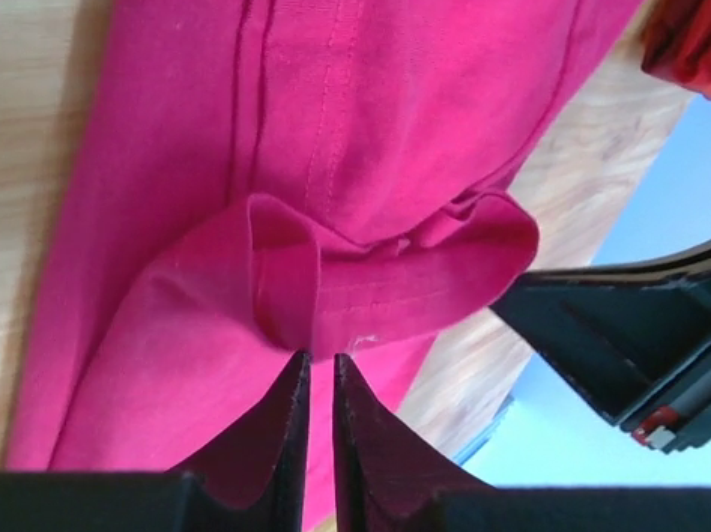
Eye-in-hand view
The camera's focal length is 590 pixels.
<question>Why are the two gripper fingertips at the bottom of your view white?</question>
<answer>They aren't white; they're black.</answer>
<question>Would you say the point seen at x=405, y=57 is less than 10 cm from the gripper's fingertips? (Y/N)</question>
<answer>Y</answer>
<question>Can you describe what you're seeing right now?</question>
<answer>I see bright pink fabric with stitched seams and folds lying on a light wooden surface, with black gripper parts at the bottom and right, a bit of red at the top right corner and a light blue area on the right.</answer>
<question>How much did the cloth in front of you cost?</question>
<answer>I can't tell its price from the image.</answer>
